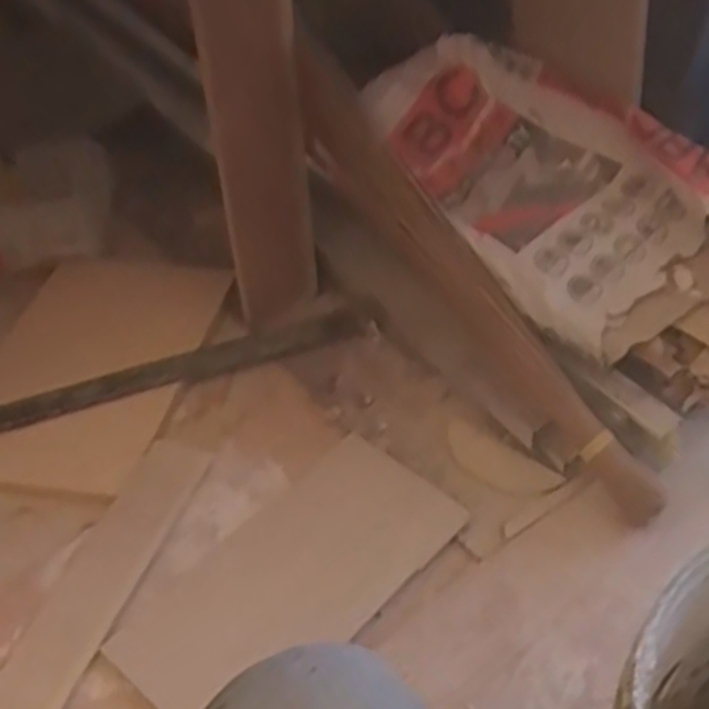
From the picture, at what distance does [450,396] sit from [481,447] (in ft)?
0.337

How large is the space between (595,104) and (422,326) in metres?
0.361

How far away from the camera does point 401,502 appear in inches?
38.89

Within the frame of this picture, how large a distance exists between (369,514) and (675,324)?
15.43 inches

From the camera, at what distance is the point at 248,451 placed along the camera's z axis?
104.2 cm

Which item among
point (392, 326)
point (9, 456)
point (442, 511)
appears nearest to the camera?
point (442, 511)

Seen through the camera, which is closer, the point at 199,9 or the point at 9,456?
the point at 199,9

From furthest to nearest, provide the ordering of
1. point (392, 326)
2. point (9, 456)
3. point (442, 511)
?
point (392, 326), point (9, 456), point (442, 511)

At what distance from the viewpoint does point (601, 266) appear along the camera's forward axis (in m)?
0.989

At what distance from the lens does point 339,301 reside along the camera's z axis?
127.3cm

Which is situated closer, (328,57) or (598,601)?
(598,601)

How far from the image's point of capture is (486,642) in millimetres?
856

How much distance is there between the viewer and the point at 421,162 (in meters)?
1.158

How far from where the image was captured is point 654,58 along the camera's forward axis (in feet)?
3.299

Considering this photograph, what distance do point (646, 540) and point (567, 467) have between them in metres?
0.125

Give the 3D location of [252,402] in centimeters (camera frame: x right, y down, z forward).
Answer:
(-13.2, 6.2, 113.9)

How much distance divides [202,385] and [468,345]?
0.354 metres

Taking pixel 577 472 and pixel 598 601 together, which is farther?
pixel 577 472

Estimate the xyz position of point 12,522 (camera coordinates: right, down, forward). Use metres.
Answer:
(-0.402, 0.198, 1.038)

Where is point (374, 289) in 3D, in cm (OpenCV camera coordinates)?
(3.0, -9.4, 127.1)

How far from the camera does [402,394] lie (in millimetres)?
1143

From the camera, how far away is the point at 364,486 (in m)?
1.010

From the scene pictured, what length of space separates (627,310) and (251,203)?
524 millimetres
